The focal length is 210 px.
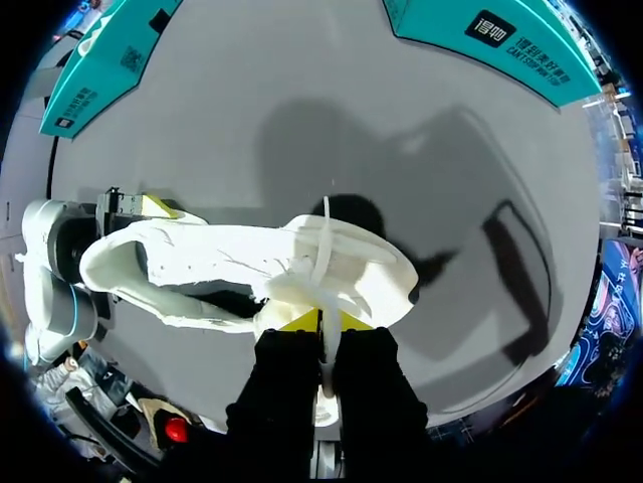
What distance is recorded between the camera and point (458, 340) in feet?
0.678

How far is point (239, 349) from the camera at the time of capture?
217mm

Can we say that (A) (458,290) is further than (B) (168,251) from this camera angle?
Yes

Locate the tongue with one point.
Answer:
(324,243)

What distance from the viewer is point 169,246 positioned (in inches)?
6.56

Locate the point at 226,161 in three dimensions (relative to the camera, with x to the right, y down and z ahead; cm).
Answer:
(-10.3, -7.2, 19.4)

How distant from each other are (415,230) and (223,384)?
331 millimetres

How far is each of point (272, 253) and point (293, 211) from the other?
54 mm

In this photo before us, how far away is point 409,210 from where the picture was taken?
194 millimetres

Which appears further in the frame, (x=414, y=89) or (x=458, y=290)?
(x=458, y=290)

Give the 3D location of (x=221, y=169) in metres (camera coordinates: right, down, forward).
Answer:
(-0.108, -0.064, 0.195)

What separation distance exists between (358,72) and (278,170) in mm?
137

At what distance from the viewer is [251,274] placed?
0.164 meters

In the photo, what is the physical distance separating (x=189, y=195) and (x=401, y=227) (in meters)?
0.227

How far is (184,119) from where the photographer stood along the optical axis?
0.190 meters

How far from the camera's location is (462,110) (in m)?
0.178

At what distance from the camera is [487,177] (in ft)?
0.609
